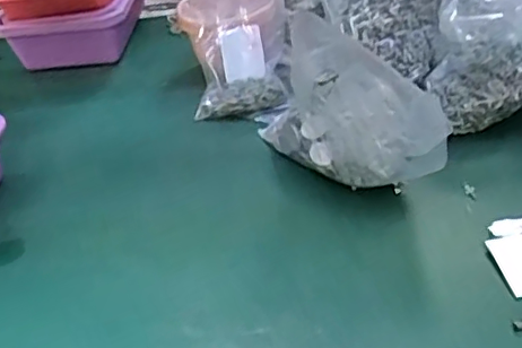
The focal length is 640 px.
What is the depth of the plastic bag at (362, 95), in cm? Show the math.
Edge pixels: (288, 74), (446, 163)
True size ≈ 20.7 cm
Apparent size = √((446 − 288)² + (163 − 74)²) = 181 px
Distance from the camera = focal length × true size / apparent size = 640 × 20.7 / 181 = 73.2 cm
